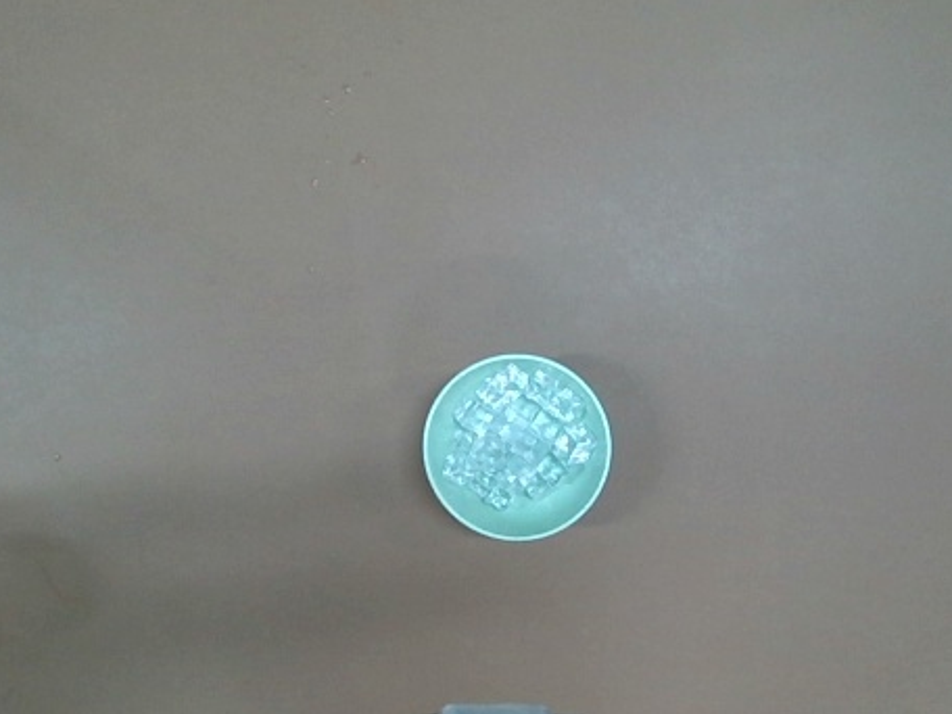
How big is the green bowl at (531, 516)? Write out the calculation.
True size ≈ 13.6 cm
Edge pixels: (422, 446), (610, 446)
Size in pixels = 610 − 422 = 188 px
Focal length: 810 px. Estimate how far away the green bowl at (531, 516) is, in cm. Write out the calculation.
Depth = focal length × true size ÷ size in pixels = 810 × 13.6 ÷ 188 = 58.6 cm
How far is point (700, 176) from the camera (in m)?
0.596
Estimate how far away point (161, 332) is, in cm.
62.1
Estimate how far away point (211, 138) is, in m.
0.598
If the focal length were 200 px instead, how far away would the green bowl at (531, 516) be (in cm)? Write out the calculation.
Depth = focal length × true size ÷ size in pixels = 200 × 13.6 ÷ 188 = 14.5 cm
